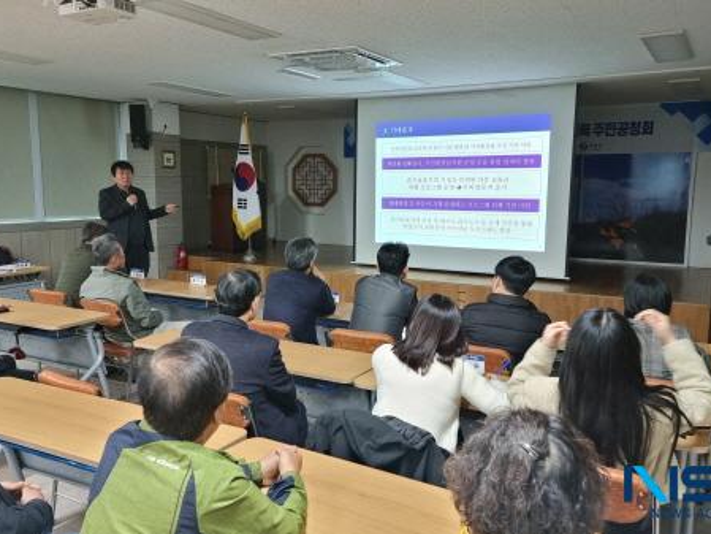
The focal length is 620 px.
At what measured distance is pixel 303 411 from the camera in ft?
8.41

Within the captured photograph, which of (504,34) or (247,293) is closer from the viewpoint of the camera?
(247,293)

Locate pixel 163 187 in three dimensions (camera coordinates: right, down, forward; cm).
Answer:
(-260, -108, 830)

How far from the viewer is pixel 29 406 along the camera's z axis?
2189 mm

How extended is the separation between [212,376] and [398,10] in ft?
10.3

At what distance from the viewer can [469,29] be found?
168 inches

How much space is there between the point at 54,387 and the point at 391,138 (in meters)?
5.71

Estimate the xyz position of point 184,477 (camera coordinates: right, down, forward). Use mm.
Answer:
(-317, 390, 1133)

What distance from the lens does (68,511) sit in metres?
2.74

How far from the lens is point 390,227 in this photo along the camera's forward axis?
25.2ft

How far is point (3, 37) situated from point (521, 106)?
4935mm

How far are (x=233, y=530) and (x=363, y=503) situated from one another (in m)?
0.47

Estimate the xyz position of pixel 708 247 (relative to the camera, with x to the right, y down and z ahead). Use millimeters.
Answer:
(4519, -244, 8021)

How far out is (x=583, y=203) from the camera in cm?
875

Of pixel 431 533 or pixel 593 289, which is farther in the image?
pixel 593 289

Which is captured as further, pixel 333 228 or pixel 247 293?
pixel 333 228

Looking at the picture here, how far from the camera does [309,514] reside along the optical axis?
152cm

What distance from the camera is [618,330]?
1689 mm

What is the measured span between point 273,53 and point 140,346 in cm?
296

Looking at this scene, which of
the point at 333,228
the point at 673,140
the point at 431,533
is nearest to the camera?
the point at 431,533

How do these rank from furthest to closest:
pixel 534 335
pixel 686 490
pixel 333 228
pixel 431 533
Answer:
pixel 333 228 → pixel 534 335 → pixel 686 490 → pixel 431 533

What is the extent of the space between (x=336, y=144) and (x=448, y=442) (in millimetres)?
8521

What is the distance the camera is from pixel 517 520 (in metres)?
0.91
